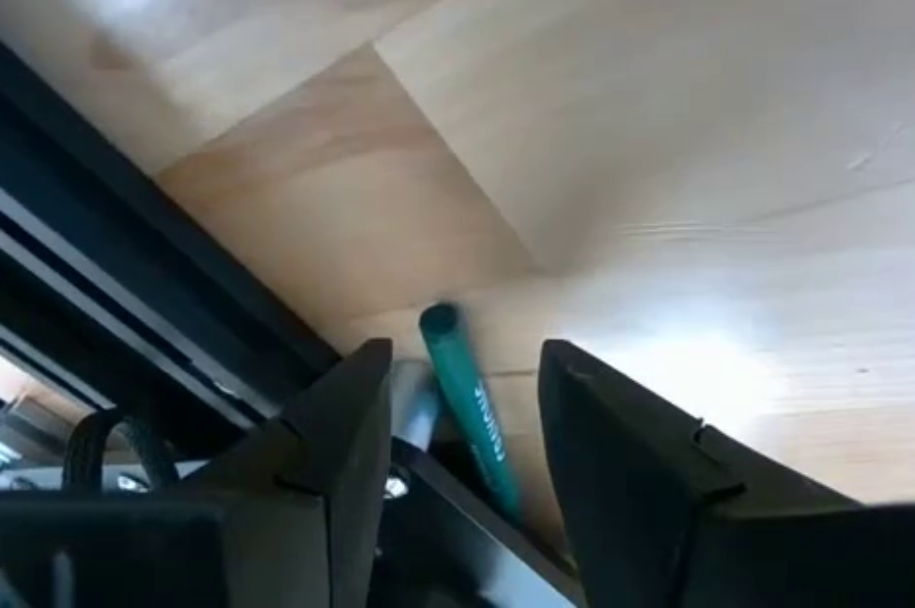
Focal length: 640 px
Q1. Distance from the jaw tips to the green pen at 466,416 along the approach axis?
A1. 1.3 centimetres

